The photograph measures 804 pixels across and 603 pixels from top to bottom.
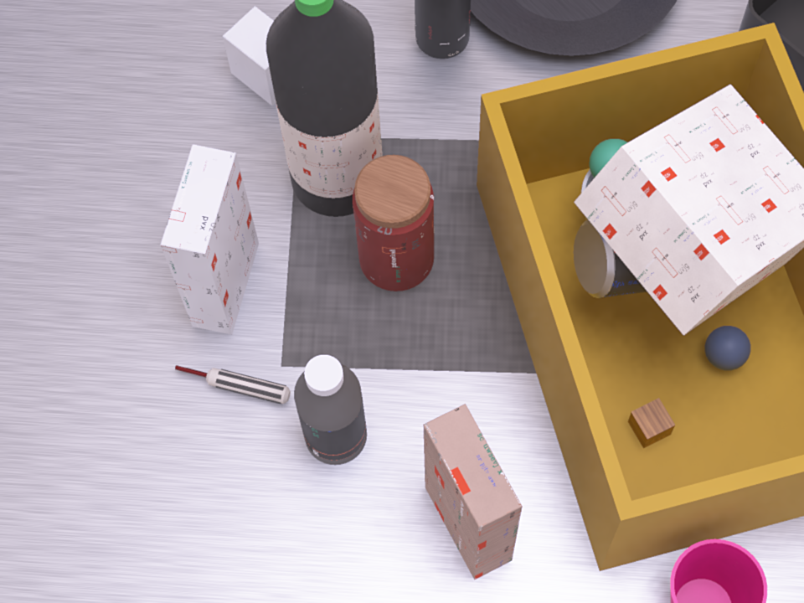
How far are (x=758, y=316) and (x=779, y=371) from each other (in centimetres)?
5.4

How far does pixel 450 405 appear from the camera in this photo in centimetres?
139.5

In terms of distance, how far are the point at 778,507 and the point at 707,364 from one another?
164 millimetres

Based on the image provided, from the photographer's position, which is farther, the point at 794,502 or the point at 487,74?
the point at 487,74

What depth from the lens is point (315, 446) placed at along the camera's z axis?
4.399 feet

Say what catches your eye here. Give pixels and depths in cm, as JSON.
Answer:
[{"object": "ball", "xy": [728, 347], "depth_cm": 136.7}, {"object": "screwdriver", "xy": [243, 384], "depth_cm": 139.0}]

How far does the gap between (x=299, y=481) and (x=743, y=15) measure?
0.63 m

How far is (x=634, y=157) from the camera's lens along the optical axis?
3.930 ft

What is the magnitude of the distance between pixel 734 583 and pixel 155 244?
60.2 centimetres

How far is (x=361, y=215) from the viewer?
4.344 ft

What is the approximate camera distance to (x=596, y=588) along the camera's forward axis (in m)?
1.33

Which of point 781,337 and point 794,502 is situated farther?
point 781,337

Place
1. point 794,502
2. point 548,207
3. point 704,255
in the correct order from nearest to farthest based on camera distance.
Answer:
point 704,255
point 794,502
point 548,207

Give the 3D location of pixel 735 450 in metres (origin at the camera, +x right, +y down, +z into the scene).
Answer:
(0.291, 0.130, 1.371)

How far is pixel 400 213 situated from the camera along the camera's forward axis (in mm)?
1305

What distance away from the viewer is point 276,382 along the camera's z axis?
140.7 cm

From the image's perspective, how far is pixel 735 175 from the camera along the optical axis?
1230 mm

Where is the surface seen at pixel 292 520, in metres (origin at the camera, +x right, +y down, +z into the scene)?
(-0.094, 0.189, 1.358)
